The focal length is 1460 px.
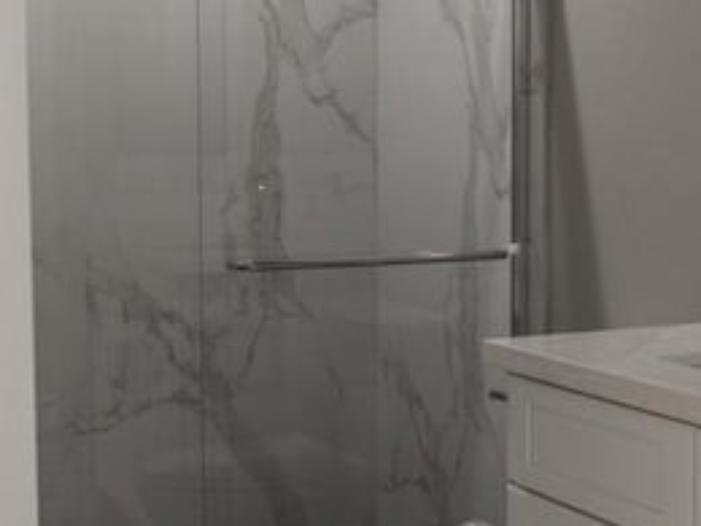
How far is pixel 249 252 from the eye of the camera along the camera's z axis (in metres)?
2.93

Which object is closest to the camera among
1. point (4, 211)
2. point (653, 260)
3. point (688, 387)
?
point (4, 211)

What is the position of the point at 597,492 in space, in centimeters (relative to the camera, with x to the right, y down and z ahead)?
(32, 29, 186)

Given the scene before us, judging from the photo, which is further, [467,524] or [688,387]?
[467,524]

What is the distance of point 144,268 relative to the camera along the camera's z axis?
2878mm

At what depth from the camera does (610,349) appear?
2.01 metres

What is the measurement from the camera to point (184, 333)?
2935mm

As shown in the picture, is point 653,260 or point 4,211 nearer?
point 4,211

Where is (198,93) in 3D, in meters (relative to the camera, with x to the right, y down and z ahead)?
(-0.30, -0.33, 2.88)

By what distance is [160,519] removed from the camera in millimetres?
2990

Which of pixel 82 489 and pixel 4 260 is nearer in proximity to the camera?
pixel 4 260

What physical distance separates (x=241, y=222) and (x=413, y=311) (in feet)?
1.41

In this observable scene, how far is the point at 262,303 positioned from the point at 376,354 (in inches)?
11.3

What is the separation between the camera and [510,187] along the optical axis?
3030 mm

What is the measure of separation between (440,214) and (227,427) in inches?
24.6

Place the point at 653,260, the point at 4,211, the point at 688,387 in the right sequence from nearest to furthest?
the point at 4,211 < the point at 688,387 < the point at 653,260

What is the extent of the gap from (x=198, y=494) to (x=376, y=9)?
41.9 inches

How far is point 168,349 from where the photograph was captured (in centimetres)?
293

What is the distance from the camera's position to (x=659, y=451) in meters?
1.75

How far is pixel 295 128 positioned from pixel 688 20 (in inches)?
33.4

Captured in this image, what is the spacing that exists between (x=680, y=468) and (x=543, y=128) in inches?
54.4

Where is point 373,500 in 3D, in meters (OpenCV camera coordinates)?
(0.05, 0.51, 3.16)

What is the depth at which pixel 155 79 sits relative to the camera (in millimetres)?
2846
